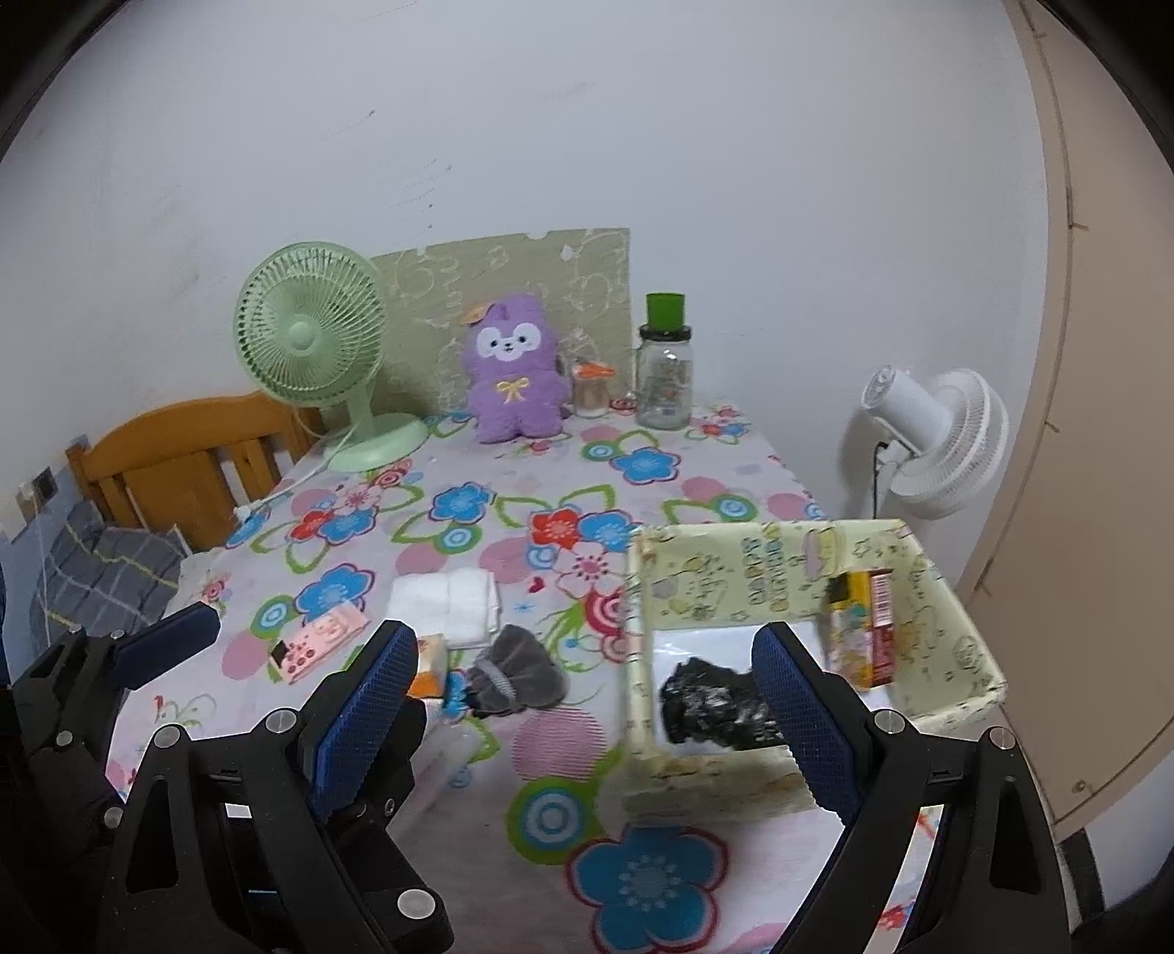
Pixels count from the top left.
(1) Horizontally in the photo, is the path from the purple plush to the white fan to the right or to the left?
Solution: right
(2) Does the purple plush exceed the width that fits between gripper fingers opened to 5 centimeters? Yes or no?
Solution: Yes
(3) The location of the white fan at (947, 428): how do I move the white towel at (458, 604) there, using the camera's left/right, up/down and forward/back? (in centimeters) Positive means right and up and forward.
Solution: [+70.1, +20.1, +23.6]
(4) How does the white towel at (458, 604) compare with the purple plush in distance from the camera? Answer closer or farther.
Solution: closer
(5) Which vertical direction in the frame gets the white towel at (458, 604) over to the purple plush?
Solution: up
